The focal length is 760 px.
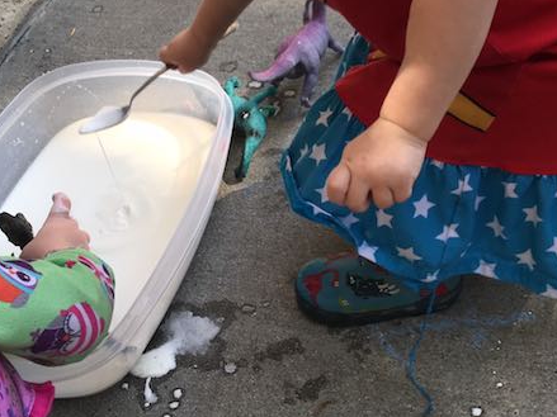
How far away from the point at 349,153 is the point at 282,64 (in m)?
0.66

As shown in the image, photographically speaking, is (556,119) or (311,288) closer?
(556,119)

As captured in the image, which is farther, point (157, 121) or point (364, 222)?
point (157, 121)

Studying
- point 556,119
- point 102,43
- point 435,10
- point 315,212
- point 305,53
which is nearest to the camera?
point 435,10

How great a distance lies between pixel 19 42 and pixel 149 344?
2.95ft

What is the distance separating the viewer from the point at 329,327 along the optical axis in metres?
1.04

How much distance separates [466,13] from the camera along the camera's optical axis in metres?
0.64

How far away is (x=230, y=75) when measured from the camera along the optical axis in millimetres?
1459

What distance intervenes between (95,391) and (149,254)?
0.24 meters

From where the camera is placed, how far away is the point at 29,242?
0.89 meters

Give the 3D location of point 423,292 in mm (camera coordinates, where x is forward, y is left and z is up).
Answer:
(1022, -191, -111)

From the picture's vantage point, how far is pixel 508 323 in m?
1.02

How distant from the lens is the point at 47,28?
1.67 metres

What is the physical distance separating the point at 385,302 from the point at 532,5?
441 mm

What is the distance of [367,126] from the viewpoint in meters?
0.89

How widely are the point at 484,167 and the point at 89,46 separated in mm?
1021

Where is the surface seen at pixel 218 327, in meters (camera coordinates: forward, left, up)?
(1.06, 0.08, -0.17)

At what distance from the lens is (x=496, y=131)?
2.69ft

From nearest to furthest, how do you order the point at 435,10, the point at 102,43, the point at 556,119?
the point at 435,10 → the point at 556,119 → the point at 102,43

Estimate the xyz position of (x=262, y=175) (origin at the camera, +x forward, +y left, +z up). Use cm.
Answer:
(127, 3, 5)

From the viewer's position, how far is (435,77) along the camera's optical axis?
2.18ft

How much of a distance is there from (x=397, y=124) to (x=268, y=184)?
59 centimetres

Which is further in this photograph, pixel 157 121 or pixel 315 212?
pixel 157 121
